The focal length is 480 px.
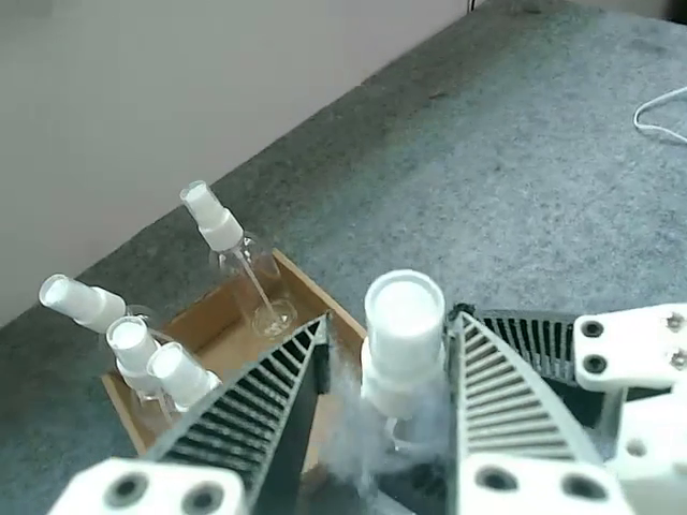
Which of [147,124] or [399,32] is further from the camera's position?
[399,32]

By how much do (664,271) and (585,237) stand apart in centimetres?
5.9

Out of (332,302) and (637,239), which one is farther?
(637,239)

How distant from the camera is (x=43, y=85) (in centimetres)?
37.4

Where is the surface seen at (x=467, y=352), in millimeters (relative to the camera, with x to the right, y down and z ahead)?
(29, 23, 114)

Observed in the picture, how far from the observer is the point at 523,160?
452 mm

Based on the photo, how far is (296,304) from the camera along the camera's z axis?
1.277 ft

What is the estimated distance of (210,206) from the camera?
0.950 feet

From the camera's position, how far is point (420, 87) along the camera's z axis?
56.0 centimetres

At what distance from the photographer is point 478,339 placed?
0.116 metres

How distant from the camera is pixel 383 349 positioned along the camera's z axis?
12.2 cm

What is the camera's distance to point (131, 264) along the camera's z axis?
1.522 feet

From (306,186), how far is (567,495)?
1.426ft

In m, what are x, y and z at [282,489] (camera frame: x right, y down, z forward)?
(-0.012, 0.046, 0.095)

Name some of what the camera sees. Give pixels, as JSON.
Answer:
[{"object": "white cable", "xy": [638, 115]}]

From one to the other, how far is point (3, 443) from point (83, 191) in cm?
21.3

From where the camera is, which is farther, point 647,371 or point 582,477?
point 647,371

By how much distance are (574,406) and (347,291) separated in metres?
0.264
